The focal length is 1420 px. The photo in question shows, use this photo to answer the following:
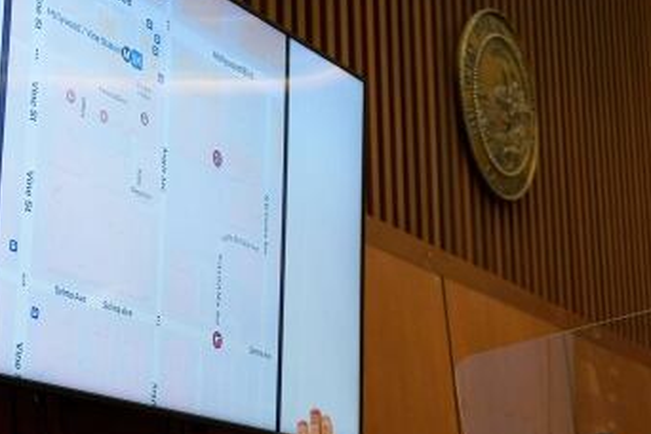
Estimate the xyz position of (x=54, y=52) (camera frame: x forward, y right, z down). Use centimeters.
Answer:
(272, -51, -31)

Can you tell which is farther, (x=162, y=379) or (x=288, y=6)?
(x=288, y=6)

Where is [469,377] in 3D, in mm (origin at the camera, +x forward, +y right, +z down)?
(4182, 426, 476)

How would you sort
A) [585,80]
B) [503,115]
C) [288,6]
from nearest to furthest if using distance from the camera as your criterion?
1. [288,6]
2. [503,115]
3. [585,80]

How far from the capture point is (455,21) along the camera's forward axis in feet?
16.3

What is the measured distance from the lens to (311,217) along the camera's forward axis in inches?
132

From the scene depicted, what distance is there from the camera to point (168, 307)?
2.85 meters

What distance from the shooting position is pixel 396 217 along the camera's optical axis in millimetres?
4264

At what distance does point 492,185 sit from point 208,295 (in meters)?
2.07

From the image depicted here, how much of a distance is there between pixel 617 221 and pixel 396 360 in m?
2.25

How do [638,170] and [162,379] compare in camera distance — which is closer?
[162,379]

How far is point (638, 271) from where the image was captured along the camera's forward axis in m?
6.02

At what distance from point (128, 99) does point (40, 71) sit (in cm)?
23

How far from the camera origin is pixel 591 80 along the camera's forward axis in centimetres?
611

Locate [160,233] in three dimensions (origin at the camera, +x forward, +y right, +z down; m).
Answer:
(2.86, -0.33, 0.03)

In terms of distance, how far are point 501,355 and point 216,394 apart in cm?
148

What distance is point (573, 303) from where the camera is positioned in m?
5.33

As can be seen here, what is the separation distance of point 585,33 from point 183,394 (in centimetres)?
378

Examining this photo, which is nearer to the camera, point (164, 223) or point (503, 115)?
point (164, 223)

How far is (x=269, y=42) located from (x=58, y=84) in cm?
76

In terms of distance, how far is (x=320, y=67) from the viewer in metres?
3.53

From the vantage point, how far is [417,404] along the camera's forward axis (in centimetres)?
402

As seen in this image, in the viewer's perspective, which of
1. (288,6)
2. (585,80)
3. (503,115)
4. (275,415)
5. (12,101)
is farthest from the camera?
(585,80)
